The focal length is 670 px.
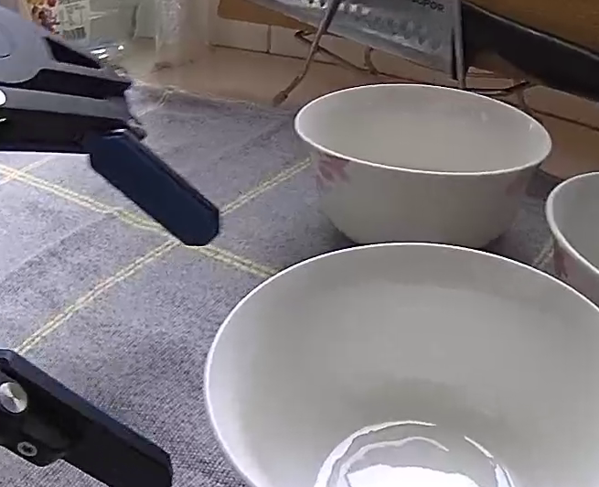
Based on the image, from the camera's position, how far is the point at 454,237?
0.272 metres

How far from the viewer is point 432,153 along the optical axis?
1.119 feet

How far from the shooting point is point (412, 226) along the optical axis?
269 millimetres

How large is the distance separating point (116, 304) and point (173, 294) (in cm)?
2.4

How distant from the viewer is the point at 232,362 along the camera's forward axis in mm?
166

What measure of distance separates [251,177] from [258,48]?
27.2cm

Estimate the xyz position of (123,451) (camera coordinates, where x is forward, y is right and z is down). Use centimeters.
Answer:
(15.2, -4.3, 4.7)

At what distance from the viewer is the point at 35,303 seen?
283 millimetres

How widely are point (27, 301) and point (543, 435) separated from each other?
0.220m

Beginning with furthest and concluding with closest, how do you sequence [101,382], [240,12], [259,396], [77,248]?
[240,12] > [77,248] > [101,382] > [259,396]

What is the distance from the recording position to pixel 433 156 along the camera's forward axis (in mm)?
342

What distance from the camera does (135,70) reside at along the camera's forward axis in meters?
0.576

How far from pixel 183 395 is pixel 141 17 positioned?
52.0 cm

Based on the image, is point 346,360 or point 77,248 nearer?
point 346,360

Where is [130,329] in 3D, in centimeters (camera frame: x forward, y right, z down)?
(26.2, -6.7, 3.1)

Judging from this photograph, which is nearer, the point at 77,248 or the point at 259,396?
the point at 259,396

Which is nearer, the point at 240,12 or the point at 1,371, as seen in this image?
the point at 1,371

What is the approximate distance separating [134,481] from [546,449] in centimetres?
11.1

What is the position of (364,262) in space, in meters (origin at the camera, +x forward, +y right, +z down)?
(0.202, 0.019, 0.006)

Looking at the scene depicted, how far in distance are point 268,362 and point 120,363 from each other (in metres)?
0.091

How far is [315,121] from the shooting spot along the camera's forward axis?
31.3 centimetres

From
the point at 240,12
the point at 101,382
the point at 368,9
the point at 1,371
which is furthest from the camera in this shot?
the point at 240,12

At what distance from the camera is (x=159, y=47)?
1.898 feet
